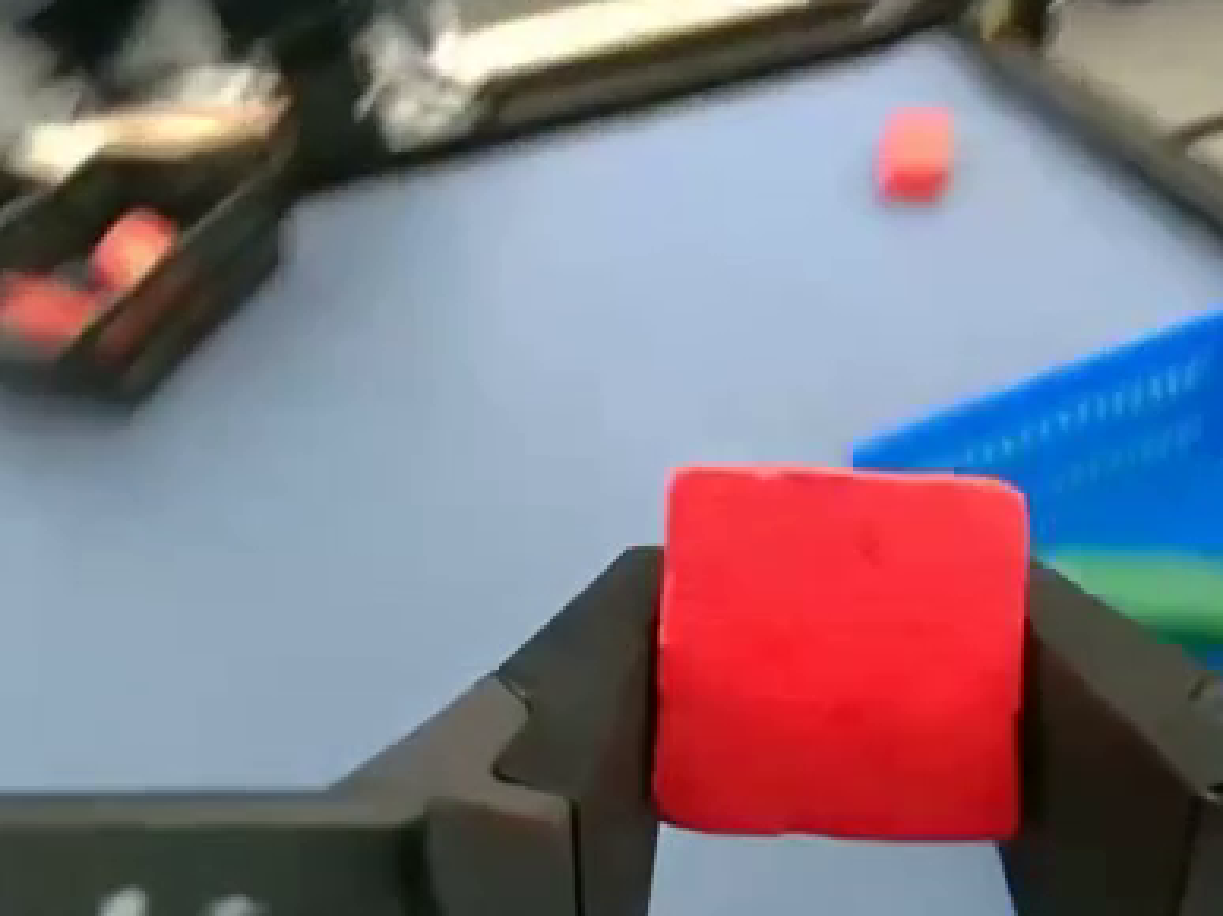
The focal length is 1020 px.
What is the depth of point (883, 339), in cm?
41.6
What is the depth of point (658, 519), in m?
0.353
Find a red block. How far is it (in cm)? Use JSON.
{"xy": [845, 573], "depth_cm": 8.2}
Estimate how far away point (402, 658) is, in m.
0.321
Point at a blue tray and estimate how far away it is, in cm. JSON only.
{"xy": [1211, 440], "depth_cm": 34.0}
